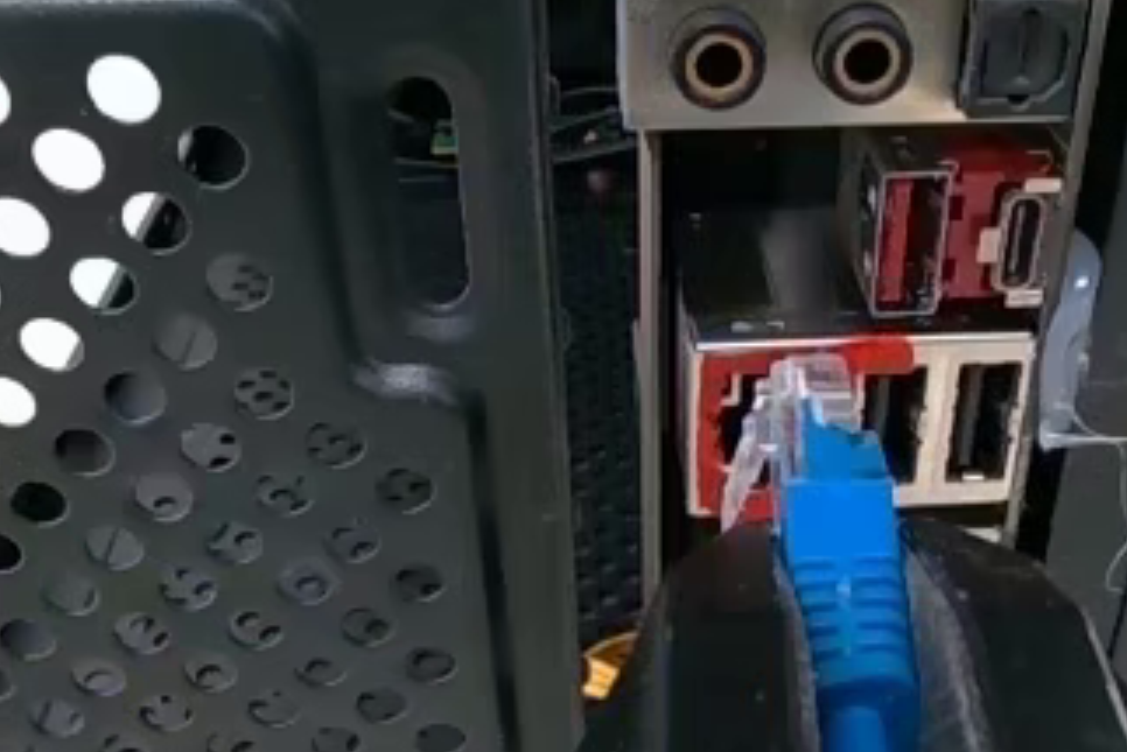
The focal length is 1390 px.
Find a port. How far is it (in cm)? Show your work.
Pixel: (985, 393)
Endpoints: (975, 479), (991, 364)
Size in pixels = sqrt((991 - 975)^2 + (479 - 364)^2) = 116 px
True size: about 1.2 cm
Depth = focal length * true size / size in pixels = 1390 * 1.2 / 116 = 14.4 cm
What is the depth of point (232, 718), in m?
0.14
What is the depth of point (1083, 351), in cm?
13.1
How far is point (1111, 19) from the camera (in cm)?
11.7
